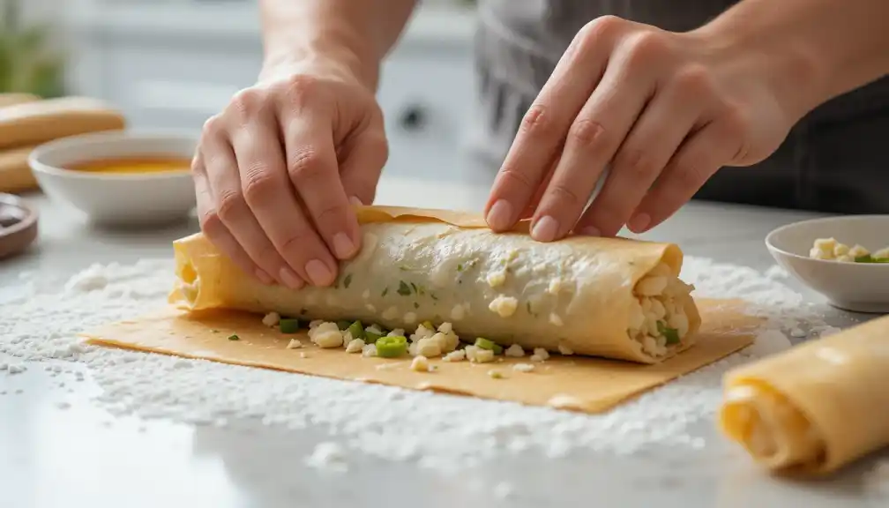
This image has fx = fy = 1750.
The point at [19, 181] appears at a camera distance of 104.9 cm.
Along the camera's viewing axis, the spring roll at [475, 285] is 72.8 cm out.
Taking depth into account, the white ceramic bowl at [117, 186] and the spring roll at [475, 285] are 28.3 cm apart.
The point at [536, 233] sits 72.8 cm from the camera.
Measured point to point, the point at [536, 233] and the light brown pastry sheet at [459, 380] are 8.2 cm apart.
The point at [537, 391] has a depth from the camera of 66.7 cm.
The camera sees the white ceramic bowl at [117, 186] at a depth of 93.4 cm.
